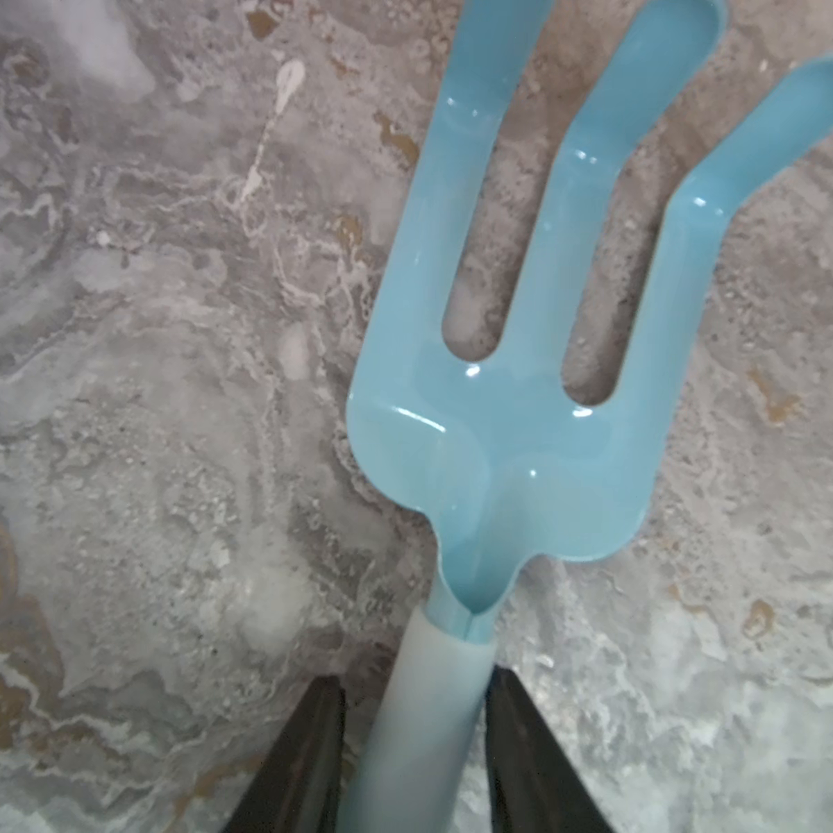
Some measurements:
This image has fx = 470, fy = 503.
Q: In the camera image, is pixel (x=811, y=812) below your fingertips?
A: yes
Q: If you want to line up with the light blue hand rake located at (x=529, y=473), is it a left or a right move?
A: right
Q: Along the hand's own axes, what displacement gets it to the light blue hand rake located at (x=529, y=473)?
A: right 2.2 cm; up 4.1 cm; forward 1.3 cm
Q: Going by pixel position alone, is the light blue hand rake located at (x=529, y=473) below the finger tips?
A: no
